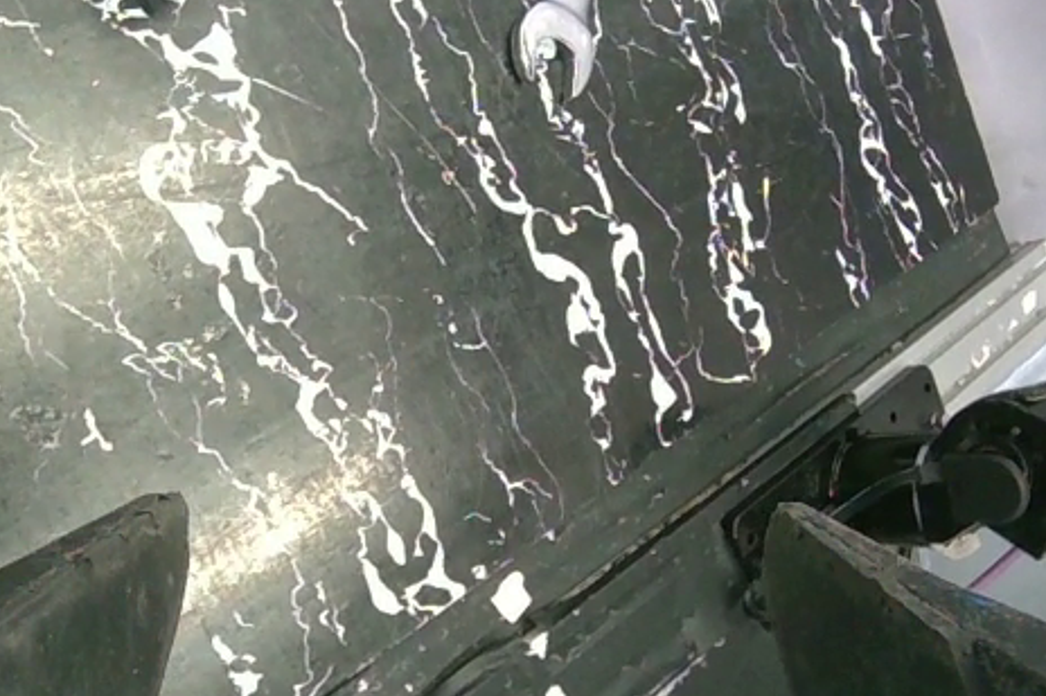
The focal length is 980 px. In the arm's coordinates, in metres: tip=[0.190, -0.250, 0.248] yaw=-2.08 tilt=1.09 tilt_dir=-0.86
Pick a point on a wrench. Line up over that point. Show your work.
Wrench: pixel (555, 25)
Spot straight below the gripper: (111, 509)
Error right in the picture: about 0.184 m
Error up in the picture: about 0.224 m
Picture right, in the arm's axes = (cos(yaw), sin(yaw)) = (cos(-2.08), sin(-2.08)) = (-0.487, -0.873)
Picture up, in the arm's axes = (-sin(yaw), cos(yaw)) = (0.873, -0.487)
Move = error right * picture right + error up * picture up = 0.184 * (-0.487, -0.873) + 0.224 * (0.873, -0.487) = (0.106, -0.270) m
Goal = tip + move = (0.190, -0.250) + (0.106, -0.270) = (0.296, -0.520) m
Distance to move = sqrt(0.106^2 + (-0.270)^2) = 0.290 m
Lined up before the move (within 0.02 m)? 0.290 >= 0.02, so no
